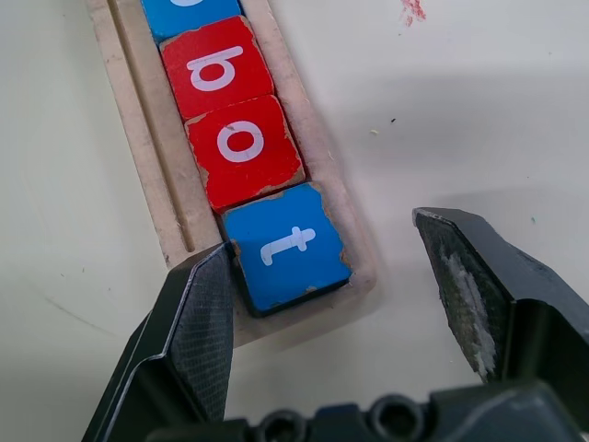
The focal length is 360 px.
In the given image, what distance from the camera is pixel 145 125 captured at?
11.3 centimetres

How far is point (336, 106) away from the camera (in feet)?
0.397

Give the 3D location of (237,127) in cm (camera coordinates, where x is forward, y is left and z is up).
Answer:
(11.0, 1.6, 2.8)

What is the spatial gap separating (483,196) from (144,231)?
0.109 meters

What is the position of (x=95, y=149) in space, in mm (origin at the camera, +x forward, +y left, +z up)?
(114, 62, 22)

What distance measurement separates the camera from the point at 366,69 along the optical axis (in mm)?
126

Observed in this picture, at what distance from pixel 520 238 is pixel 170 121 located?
118mm

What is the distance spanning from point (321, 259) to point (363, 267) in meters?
0.016

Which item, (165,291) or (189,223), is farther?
(189,223)

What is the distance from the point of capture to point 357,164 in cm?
11.7

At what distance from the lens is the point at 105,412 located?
5.7cm

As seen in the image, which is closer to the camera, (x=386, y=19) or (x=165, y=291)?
(x=165, y=291)

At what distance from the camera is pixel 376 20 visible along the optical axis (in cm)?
13.1

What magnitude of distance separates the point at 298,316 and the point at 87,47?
11.2 centimetres

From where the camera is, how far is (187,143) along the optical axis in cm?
11.3

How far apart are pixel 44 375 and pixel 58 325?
0.55 inches

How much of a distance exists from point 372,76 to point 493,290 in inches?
3.43

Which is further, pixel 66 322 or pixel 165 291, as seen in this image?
pixel 66 322

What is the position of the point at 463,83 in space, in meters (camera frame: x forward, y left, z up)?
(0.129, -0.062, 0.049)

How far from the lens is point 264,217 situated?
4.12 inches

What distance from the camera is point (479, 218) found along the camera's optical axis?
0.081 metres
